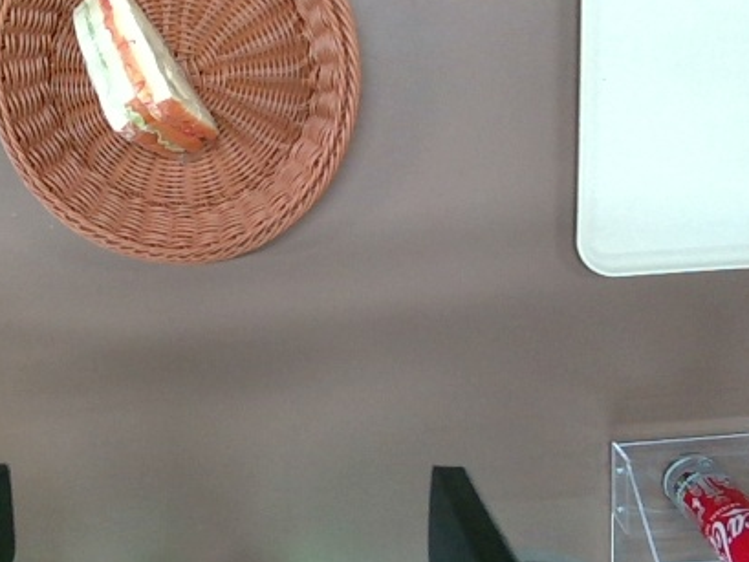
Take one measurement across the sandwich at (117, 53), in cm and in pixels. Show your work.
Real size ~ 14.0 cm
Edges: (83, 0), (181, 152)
Apparent size = sqrt((181 - 83)**2 + (152 - 0)**2) = 181 px
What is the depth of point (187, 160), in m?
0.609
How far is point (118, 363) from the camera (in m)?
0.670
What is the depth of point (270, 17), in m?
0.571
